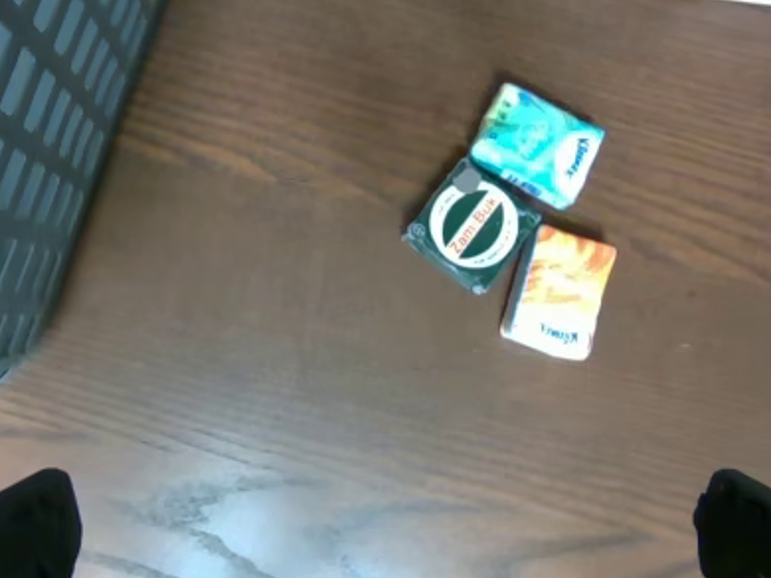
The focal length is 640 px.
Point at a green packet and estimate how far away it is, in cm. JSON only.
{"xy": [471, 228], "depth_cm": 40.0}
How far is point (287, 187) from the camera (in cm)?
42.0
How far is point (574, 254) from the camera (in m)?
0.399
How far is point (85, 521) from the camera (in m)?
0.393
